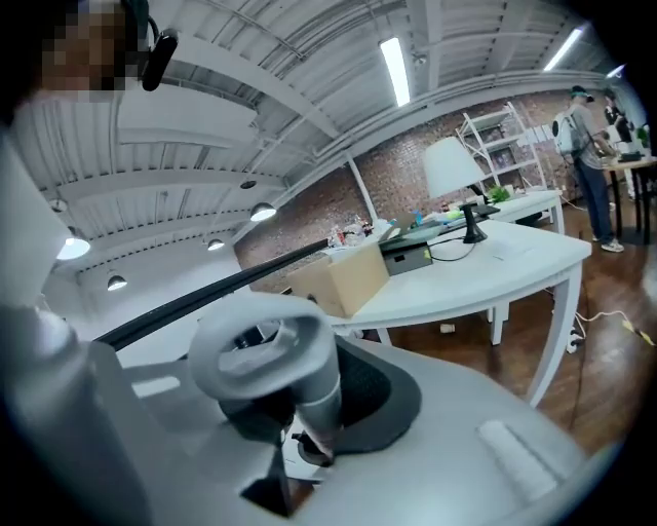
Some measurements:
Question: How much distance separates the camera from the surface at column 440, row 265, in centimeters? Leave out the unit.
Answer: 40.3

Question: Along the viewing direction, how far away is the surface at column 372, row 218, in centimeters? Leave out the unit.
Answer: 308.2

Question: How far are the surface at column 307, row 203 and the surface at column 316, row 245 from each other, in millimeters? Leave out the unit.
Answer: 2688

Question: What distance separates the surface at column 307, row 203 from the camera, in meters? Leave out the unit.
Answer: 3.753

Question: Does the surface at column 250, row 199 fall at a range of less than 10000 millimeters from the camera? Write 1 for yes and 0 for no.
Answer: 1

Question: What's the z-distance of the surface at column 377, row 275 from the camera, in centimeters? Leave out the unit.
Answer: 44.4

